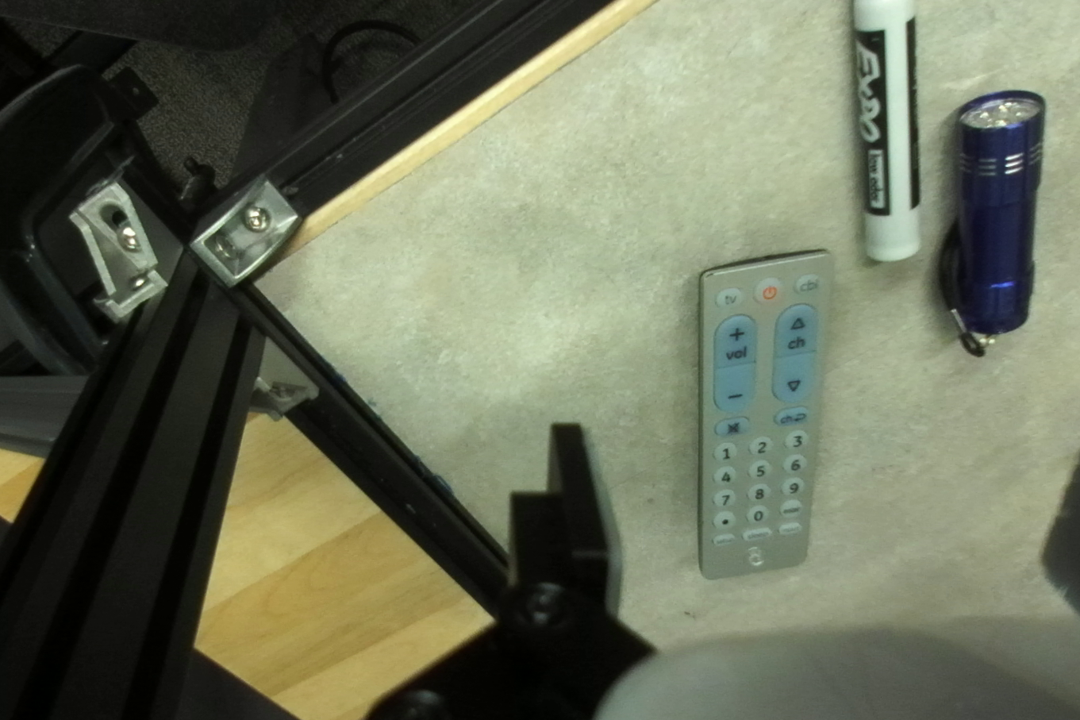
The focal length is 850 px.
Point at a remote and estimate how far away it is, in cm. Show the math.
Pixel: (762, 421)
Endpoints: (699, 414), (819, 415)
Apparent size = √((819 - 699)² + (415 - 414)²) = 120 px
Actual size ≈ 4.9 cm
Distance = focal length · actual size / apparent size = 850 · 4.9 / 120 = 34.7 cm
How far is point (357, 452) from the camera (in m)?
0.334
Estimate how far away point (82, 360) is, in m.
0.281
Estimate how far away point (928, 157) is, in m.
0.302
